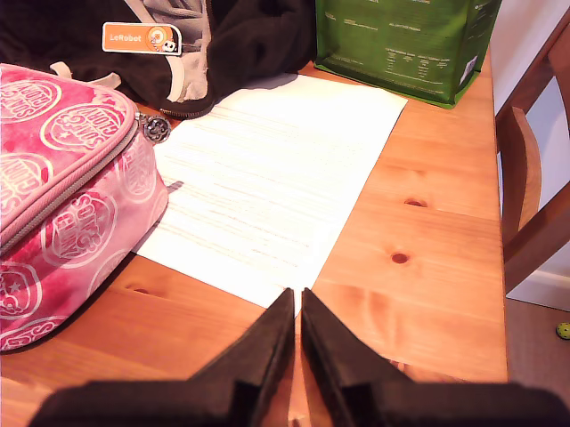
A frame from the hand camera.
<question>Please report the distance between the lens and the zip bag at column 63, row 196. (in cm)</question>
<answer>23.6</answer>
<question>Please report the distance between the lens and point column 403, row 198. (in cm)</question>
<answer>34.9</answer>
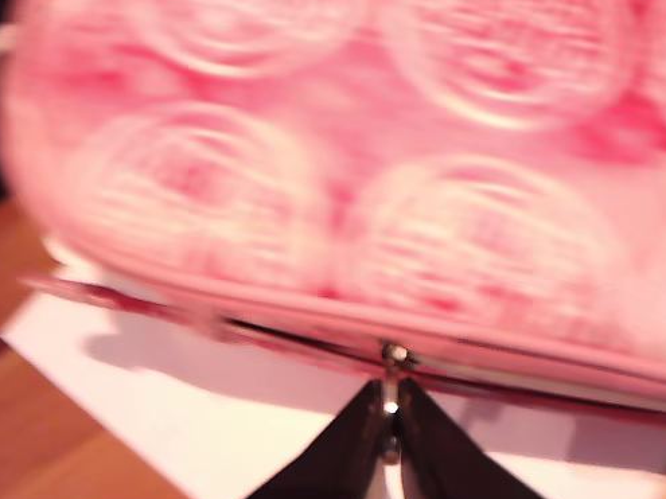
<question>Please report the distance between the lens and point column 98, row 374. (in cm)</question>
<answer>22.3</answer>
<question>Please report the distance between the lens and point column 311, row 472. (in cm)</question>
<answer>9.1</answer>
